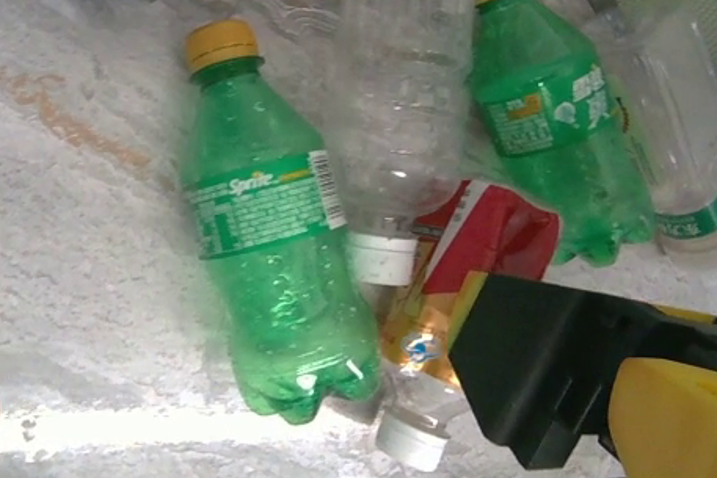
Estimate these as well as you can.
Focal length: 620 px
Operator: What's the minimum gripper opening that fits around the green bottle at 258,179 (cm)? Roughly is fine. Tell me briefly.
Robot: The green bottle at 258,179 is approximately 6cm in width.
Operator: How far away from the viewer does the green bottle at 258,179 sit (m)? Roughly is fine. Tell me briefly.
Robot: Seen from the camera, the green bottle at 258,179 lies at a depth of 0.23m.
